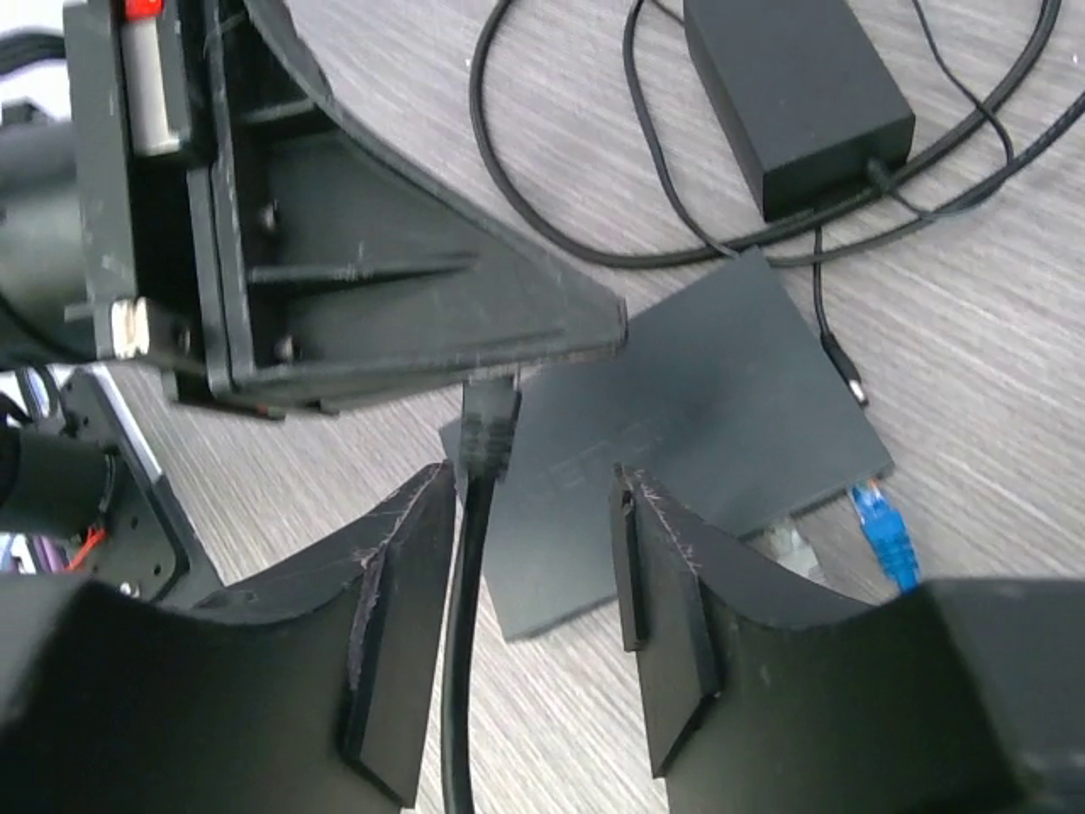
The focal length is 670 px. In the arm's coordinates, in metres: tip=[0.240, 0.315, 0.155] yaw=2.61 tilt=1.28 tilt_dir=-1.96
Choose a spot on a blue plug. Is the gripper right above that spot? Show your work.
Blue plug: pixel (884, 526)
Where the gripper would land: (680, 565)
Offset right in the picture ≈ 0.075 m
Offset up in the picture ≈ 0.007 m
Picture right, in the arm's axes = (cos(yaw), sin(yaw)) = (cos(2.61), sin(2.61)) = (-0.862, 0.507)
Picture up, in the arm's axes = (-sin(yaw), cos(yaw)) = (-0.507, -0.862)
Move = offset right × picture right + offset up × picture up = 0.075 × (-0.862, 0.507) + 0.007 × (-0.507, -0.862) = (-0.068, 0.032) m
New position = tip + move = (0.240, 0.315) + (-0.068, 0.032) = (0.172, 0.347) m
Length of the move = √((-0.068)² + 0.032²) = 0.075 m
Lined up (within 0.02 m)? 0.075 ≥ 0.02, so no
